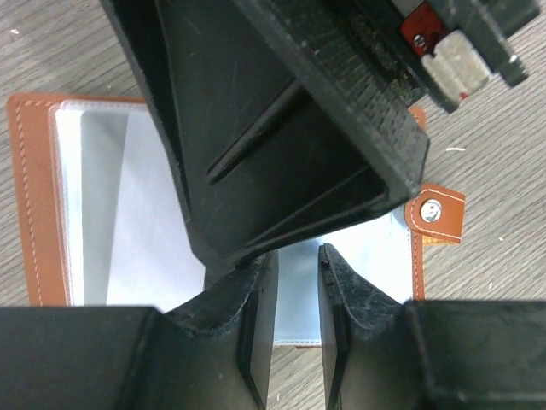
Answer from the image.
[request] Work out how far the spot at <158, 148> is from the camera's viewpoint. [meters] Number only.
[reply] 0.140
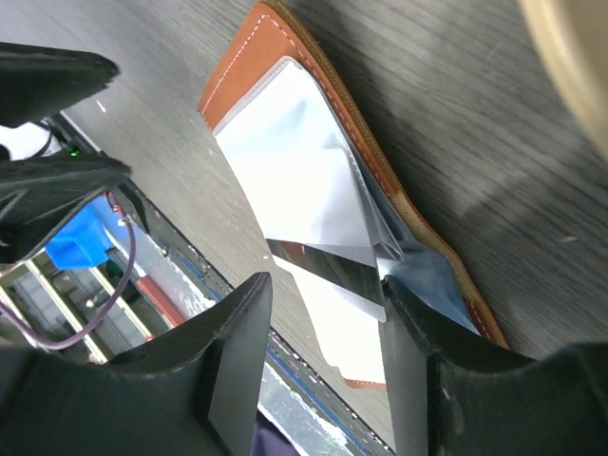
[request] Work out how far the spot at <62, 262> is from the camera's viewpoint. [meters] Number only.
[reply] 0.883
